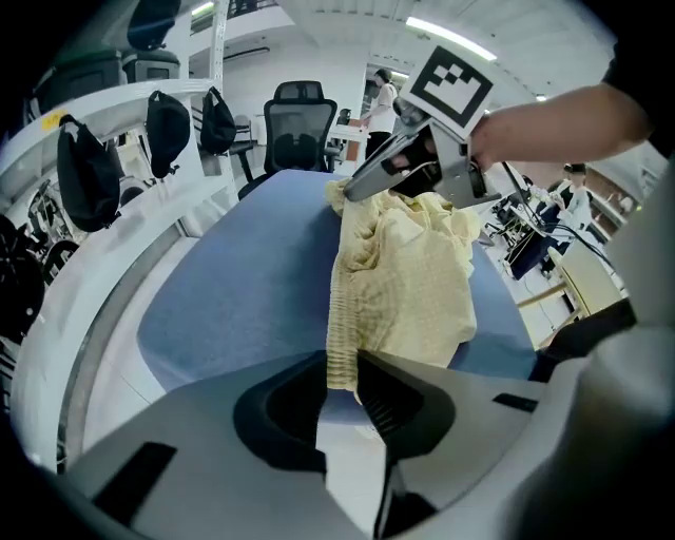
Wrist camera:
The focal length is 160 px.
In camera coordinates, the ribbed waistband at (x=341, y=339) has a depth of 4 in.
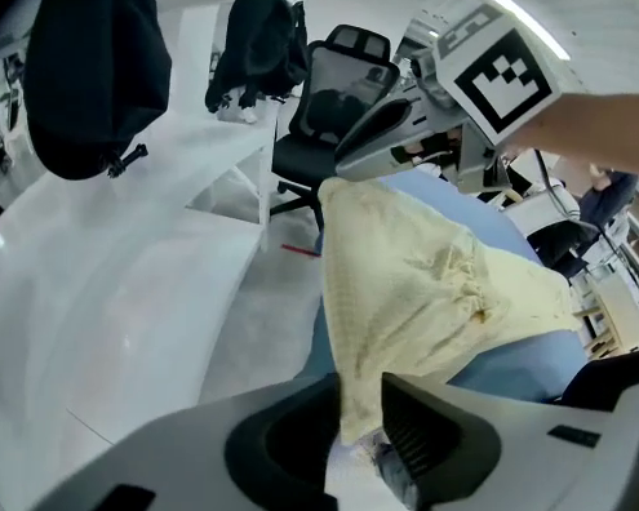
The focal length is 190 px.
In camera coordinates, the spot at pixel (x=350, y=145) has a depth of 8 in.
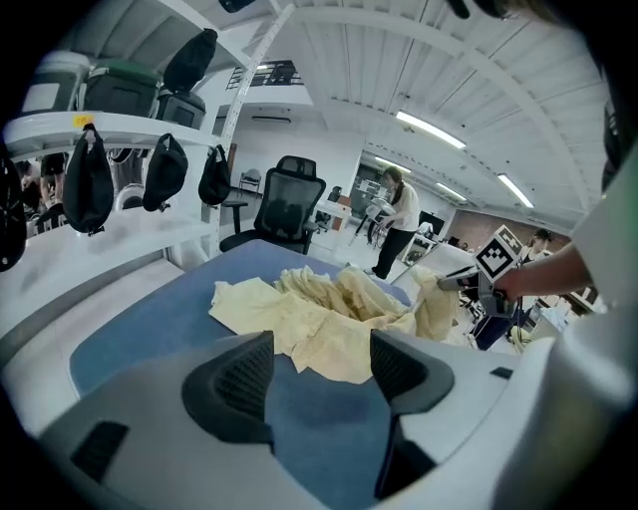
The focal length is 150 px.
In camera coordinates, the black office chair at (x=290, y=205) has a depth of 48 in.
